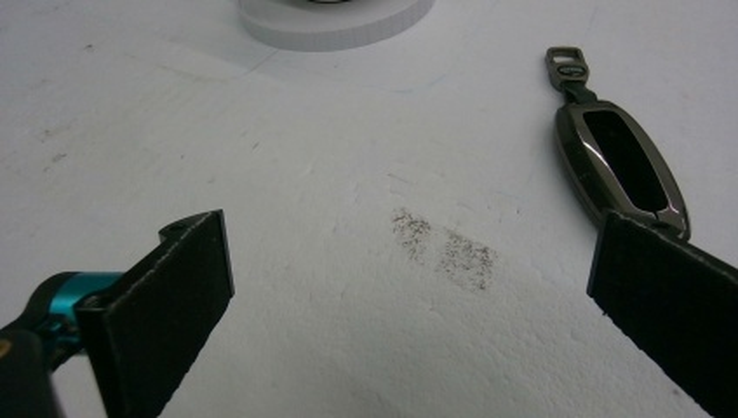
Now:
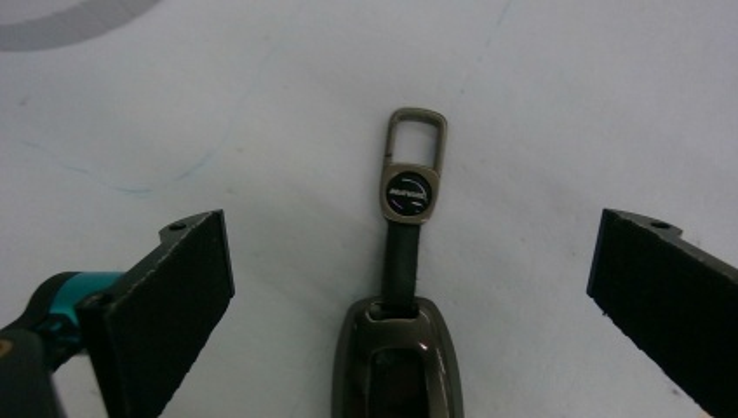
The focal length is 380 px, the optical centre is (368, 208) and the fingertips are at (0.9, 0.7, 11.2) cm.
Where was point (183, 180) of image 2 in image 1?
[431, 86]
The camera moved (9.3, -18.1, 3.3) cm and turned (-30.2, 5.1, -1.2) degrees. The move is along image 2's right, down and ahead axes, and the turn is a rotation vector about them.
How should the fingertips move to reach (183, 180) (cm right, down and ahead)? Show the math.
Match in image 1: (431, 86)
Lens distortion: small
Without the rotation = (431, 86) rotated by (30.2, -5.1, 1.2) degrees = (421, -207)
Shift in y = -207 − 180 = -387 px
Pixels from centre = -207 − 208 = -415 px
Depth = (focal length × move down − pixels from centre × move ahead) / shift = (380 × (-18.1) − (-415) × 3.3) / (-387) = (-6878 − (-1369.5)) / (-387) = -5508.5 / (-387) = 14.2 cm
Right of the camera = (x − centre x) × depth / focal length = (183 − 368) × 14.2 / 380 = -6.9 cm
Down from the camera = (y − centre y) × depth / focal length = (180 − 208) × 14.2 / 380 = -1.0 cm
Offset = (right, down, depth) − fingertips = (-6.9, -1.0, 14.2) − (0.9, 0.7, 11.2) = (-7.8, -1.7, 3.0) cm
Would the fingertips close on that exact spot? no
